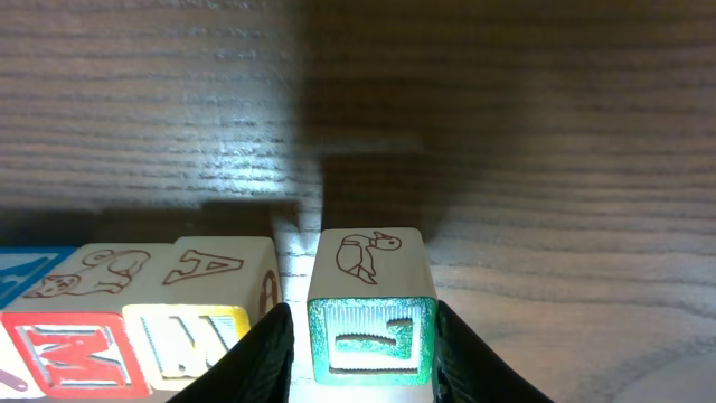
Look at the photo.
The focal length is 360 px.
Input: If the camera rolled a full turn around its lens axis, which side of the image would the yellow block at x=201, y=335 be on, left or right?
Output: left
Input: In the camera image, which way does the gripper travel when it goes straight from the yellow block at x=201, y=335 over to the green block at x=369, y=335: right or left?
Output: right
